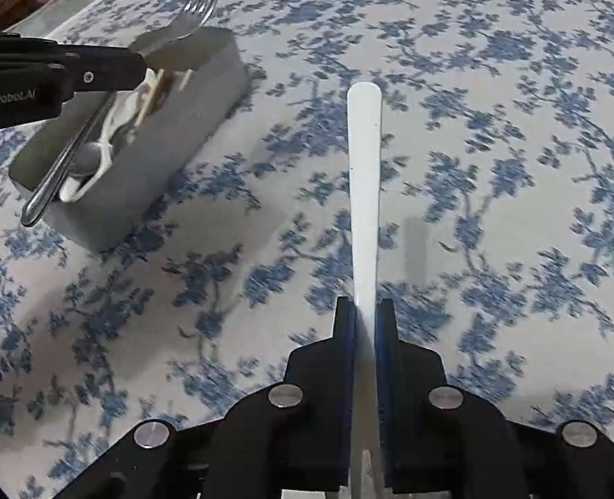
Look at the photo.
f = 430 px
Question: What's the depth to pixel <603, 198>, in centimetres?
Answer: 23.8 cm

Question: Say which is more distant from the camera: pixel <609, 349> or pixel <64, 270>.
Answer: Pixel <64, 270>

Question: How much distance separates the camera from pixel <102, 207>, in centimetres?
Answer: 25.9 cm

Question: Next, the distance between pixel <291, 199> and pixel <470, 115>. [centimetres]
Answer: 15.2 cm

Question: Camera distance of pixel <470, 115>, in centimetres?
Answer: 30.1 cm

